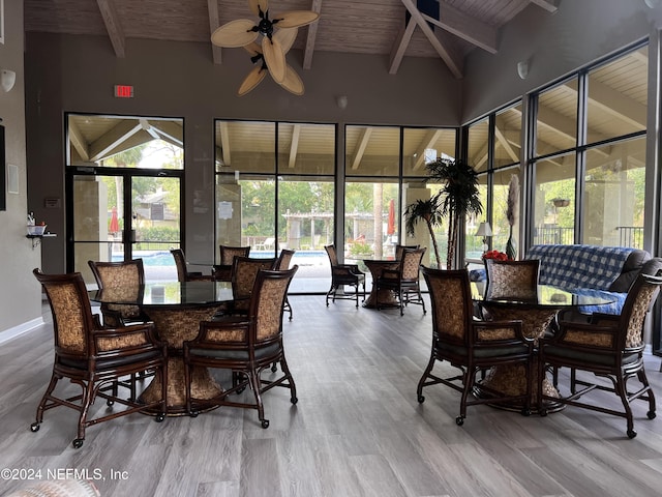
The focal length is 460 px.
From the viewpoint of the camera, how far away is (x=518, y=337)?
3.10m

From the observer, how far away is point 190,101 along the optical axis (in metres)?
8.26

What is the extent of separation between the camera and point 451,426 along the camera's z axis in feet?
9.68

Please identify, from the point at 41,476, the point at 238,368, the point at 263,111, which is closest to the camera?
the point at 41,476

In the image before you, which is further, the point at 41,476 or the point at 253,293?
the point at 253,293

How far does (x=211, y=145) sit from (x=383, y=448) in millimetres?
6901

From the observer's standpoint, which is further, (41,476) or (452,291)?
(452,291)

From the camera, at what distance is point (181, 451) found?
2.56m

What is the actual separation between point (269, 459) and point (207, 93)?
285 inches

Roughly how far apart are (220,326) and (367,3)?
21.9ft

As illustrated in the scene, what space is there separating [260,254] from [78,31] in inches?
191

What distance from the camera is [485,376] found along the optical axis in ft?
12.7

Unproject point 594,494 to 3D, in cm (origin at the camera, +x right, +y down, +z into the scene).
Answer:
(123, 115, 217)

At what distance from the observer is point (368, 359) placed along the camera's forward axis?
4.46 m

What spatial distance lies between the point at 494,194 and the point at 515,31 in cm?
258

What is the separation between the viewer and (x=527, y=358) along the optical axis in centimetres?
312

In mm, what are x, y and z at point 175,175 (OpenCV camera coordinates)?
(-2792, -1308, 8336)

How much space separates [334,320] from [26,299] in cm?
384

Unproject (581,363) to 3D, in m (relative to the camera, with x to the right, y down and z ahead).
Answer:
(1.58, 0.73, 2.93)

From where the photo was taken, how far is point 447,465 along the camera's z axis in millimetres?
2443

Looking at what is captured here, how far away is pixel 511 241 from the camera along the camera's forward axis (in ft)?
23.6

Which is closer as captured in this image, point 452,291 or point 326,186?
point 452,291

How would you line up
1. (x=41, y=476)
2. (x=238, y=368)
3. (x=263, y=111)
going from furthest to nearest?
(x=263, y=111) > (x=238, y=368) > (x=41, y=476)
